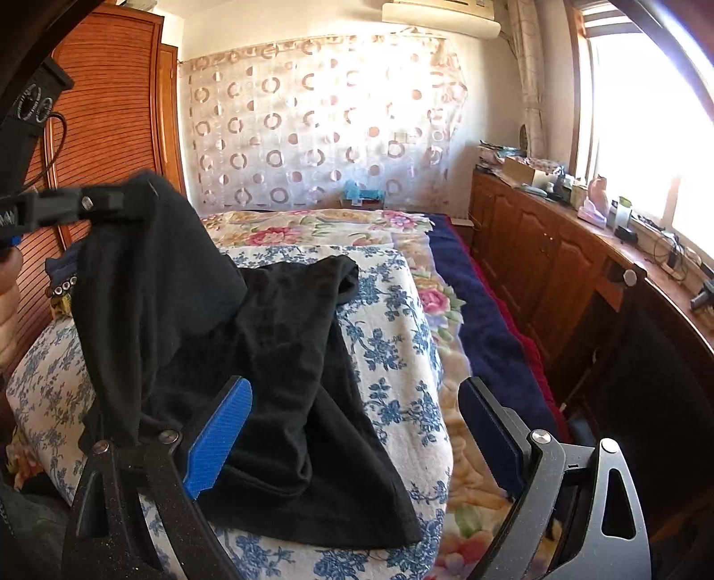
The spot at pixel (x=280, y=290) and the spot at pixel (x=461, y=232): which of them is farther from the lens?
the spot at pixel (x=461, y=232)
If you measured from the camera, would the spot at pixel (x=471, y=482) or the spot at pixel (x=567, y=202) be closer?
the spot at pixel (x=471, y=482)
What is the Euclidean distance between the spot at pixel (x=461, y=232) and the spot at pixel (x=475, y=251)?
about 18.4 centimetres
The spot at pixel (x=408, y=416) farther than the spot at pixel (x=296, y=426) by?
about 3.7 centimetres
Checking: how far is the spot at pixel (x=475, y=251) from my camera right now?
about 201.6 centimetres
